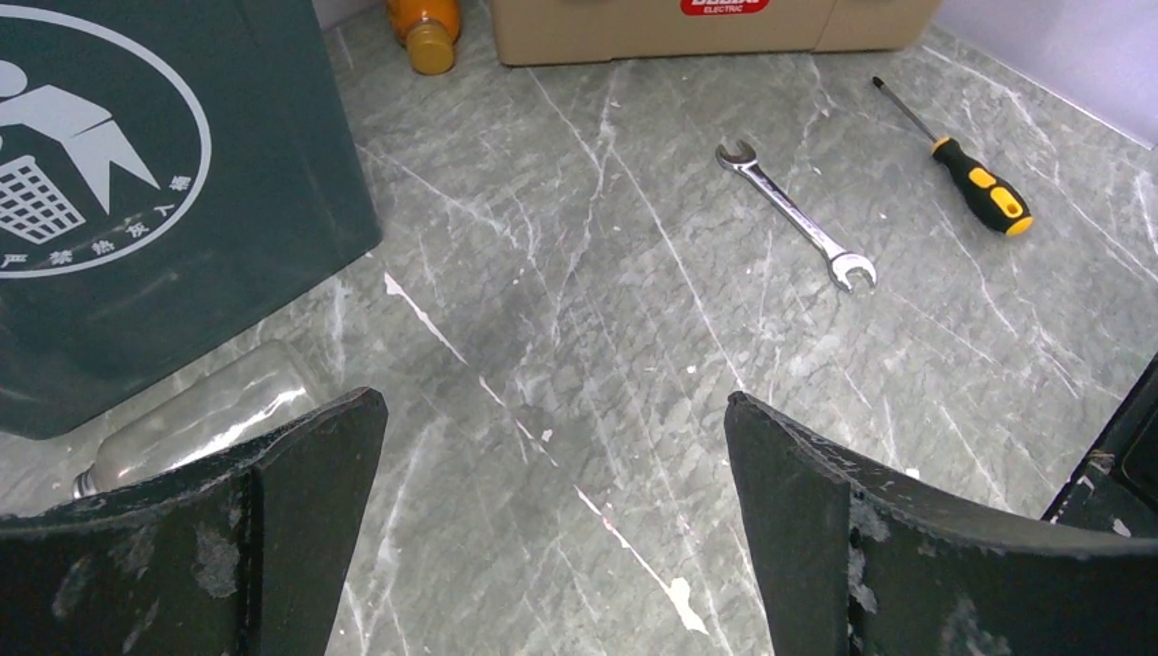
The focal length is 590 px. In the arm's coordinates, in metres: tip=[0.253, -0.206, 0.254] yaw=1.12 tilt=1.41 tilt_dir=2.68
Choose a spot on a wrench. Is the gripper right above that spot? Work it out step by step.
Wrench: pixel (845, 263)
Where the gripper would land: (552, 558)
Offset right in the picture ≈ 0.222 m
Offset up in the picture ≈ 0.218 m
Picture right, in the arm's axes = (cos(yaw), sin(yaw)) = (cos(1.12), sin(1.12)) = (0.436, 0.900)
Picture up, in the arm's axes = (-sin(yaw), cos(yaw)) = (-0.900, 0.436)
Move = offset right * picture right + offset up * picture up = 0.222 * (0.436, 0.900) + 0.218 * (-0.900, 0.436) = (-0.099, 0.295) m
Goal = tip + move = (0.253, -0.206) + (-0.099, 0.295) = (0.154, 0.089) m
Length of the move = sqrt((-0.099)^2 + 0.295^2) = 0.311 m
Lined up (within 0.02 m)? 0.311 >= 0.02, so no
